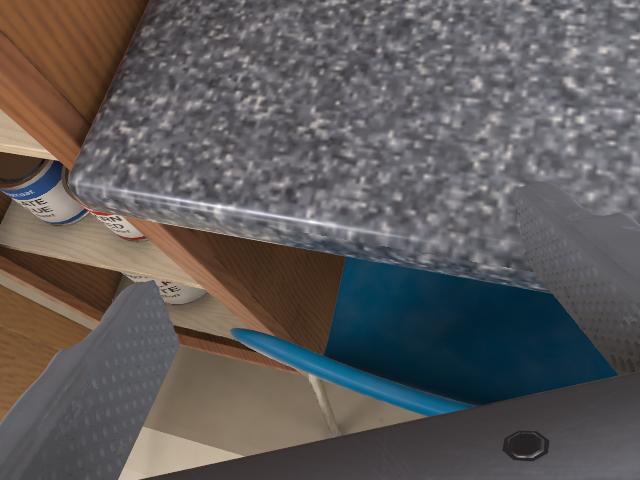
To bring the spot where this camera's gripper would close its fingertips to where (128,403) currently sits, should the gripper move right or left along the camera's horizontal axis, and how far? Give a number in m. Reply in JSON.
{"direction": "left", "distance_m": 0.053}

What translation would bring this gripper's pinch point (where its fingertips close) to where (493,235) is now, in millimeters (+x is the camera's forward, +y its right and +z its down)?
(120, 81, -11)

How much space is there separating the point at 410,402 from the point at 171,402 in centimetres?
101.9

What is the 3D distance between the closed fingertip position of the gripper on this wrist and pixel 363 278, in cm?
58.5

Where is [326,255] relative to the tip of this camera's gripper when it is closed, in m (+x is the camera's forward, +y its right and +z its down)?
(0.813, 0.005, 0.016)

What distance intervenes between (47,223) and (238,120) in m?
0.65

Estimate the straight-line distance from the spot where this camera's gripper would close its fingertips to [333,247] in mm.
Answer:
153

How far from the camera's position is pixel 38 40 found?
1.144 feet

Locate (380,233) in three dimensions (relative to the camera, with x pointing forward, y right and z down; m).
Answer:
(0.320, 0.032, -0.003)

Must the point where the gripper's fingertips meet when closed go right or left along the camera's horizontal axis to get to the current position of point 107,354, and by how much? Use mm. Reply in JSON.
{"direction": "left", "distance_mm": 57}

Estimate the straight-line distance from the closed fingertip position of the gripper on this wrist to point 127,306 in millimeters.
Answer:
62

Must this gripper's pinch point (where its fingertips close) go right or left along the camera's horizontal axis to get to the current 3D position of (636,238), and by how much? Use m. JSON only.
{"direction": "right", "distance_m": 0.059}

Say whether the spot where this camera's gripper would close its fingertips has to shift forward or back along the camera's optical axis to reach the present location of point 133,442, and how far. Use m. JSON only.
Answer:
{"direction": "back", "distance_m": 0.038}

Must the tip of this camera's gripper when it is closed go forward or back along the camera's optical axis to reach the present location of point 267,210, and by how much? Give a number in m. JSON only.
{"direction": "forward", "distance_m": 0.153}

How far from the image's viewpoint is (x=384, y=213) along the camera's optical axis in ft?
1.06

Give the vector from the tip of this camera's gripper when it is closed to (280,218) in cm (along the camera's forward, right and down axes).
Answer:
(15.1, -2.7, -2.1)

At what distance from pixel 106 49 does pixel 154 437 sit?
38.86 inches

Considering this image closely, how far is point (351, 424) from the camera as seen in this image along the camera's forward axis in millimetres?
1153

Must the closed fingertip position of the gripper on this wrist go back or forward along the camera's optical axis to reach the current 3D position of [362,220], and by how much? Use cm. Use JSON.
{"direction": "forward", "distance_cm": 13.8}

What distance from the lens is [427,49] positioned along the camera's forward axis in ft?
1.18
